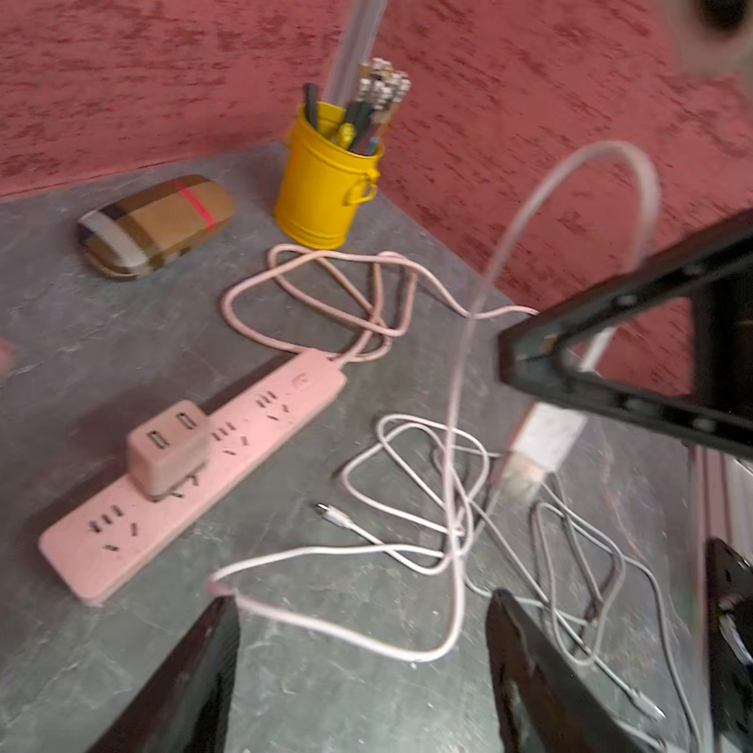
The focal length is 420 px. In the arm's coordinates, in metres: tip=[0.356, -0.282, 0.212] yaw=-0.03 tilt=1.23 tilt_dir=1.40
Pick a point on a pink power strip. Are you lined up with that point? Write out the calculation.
Pink power strip: pixel (272, 418)
Spot straight below the gripper: (227, 710)
Offset right in the picture ≈ -0.005 m (measured in the arm's xy plane; from this camera angle, the point appears right of the landing spot)
Offset up in the picture ≈ 0.163 m
Picture right, in the arm's axes = (cos(yaw), sin(yaw)) = (cos(-0.03), sin(-0.03)) = (1.000, -0.030)
Picture up, in the arm's axes = (-sin(yaw), cos(yaw)) = (0.030, 1.000)
Move = offset right · picture right + offset up · picture up = -0.005 · (1.000, -0.030) + 0.163 · (0.030, 1.000) = (0.000, 0.163) m
Target = tip + move = (0.356, -0.282) + (0.000, 0.163) = (0.356, -0.119) m
Distance to move = √(0.000² + 0.163²) = 0.163 m
Lined up (within 0.02 m)? 0.163 ≥ 0.02, so no
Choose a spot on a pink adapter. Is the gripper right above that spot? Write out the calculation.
Pink adapter: pixel (167, 449)
Spot straight below the gripper: (227, 710)
Offset right in the picture ≈ -0.063 m
Offset up in the picture ≈ 0.097 m
Picture right, in the arm's axes = (cos(yaw), sin(yaw)) = (cos(-0.03), sin(-0.03)) = (1.000, -0.030)
Picture up, in the arm's axes = (-sin(yaw), cos(yaw)) = (0.030, 1.000)
Move = offset right · picture right + offset up · picture up = -0.063 · (1.000, -0.030) + 0.097 · (0.030, 1.000) = (-0.060, 0.099) m
Target = tip + move = (0.356, -0.282) + (-0.060, 0.099) = (0.296, -0.183) m
Distance to move = √((-0.060)² + 0.099²) = 0.116 m
Lined up (within 0.02 m)? 0.116 ≥ 0.02, so no
